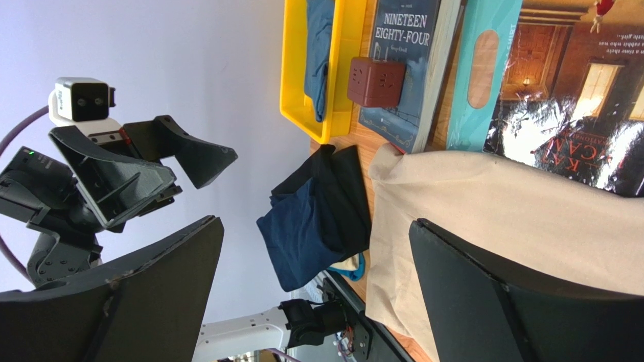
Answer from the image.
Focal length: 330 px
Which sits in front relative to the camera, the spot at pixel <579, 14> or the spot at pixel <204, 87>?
the spot at pixel <579, 14>
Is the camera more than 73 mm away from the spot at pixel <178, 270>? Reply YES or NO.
YES
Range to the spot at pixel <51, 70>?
603 mm
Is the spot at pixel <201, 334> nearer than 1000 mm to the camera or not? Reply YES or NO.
YES
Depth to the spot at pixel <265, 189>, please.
883 mm
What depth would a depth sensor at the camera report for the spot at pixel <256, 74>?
768 mm
